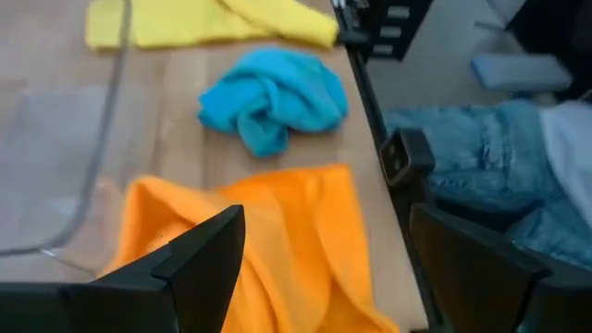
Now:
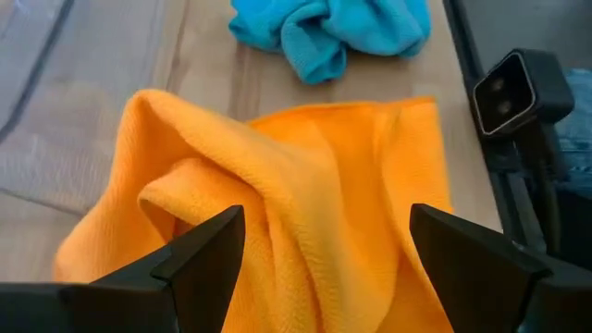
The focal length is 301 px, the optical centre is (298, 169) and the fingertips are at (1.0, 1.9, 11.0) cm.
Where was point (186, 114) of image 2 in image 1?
[174, 193]
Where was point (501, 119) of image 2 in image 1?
[395, 174]
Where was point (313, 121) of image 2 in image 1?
[265, 185]
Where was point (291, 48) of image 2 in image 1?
[246, 133]
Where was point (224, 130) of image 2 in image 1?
[201, 200]
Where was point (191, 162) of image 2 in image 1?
[179, 227]
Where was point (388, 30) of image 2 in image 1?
[314, 114]
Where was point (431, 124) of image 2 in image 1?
[346, 184]
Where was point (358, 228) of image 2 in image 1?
[302, 264]
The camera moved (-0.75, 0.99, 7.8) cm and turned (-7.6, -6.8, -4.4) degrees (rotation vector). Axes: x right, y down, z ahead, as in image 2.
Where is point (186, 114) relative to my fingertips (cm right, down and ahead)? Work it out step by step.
Same point in image 1: (174, 193)
Lens distortion: small
Without the rotation = (174, 193) rotated by (7.6, 6.8, 4.4) degrees = (214, 145)
Shift in y = 145 − 114 = 31 px
Pixels from centre = 145 − 169 = -24 px
Depth = (focal length × move down − pixels from centre × move ahead) ÷ shift = (301 × 0.99 − (-24) × 7.8) ÷ 31 = (297.99 − (-187.2)) ÷ 31 = 485.19 ÷ 31 = 15.7 cm
Right of the camera = (x − centre x) × depth ÷ focal length = (186 − 298) × 15.7 ÷ 301 = -5.8 cm
Down from the camera = (y − centre y) × depth ÷ focal length = (114 − 169) × 15.7 ÷ 301 = -2.9 cm
Offset = (right, down, depth) − fingertips = (-5.8, -2.9, 15.7) − (1.0, 1.9, 11.0) = (-6.8, -4.8, 4.7) cm
Between the fingers? no
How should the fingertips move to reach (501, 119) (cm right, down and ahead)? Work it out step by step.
Same point in image 1: (395, 174)
Lens distortion: small
Without the rotation = (395, 174) rotated by (7.6, 6.8, 4.4) degrees = (438, 142)
Shift in x = 438 − 501 = -63 px
Pixels from centre = 438 − 298 = 140 px
Depth = (focal length × move right − pixels from centre × move ahead) ÷ shift = (301 × (-0.75) − 140 × 7.8) ÷ (-63) = (-225.75 − 1092) ÷ (-63) = -1317.75 ÷ (-63) = 20.9 cm
Right of the camera ≈ 14.3 cm
Down from the camera ≈ -3.5 cm
Offset = (right, down, depth) − fingertips = (14.3, -3.5, 20.9) − (1.0, 1.9, 11.0) = (13.3, -5.4, 9.9) cm
Between the fingers? no
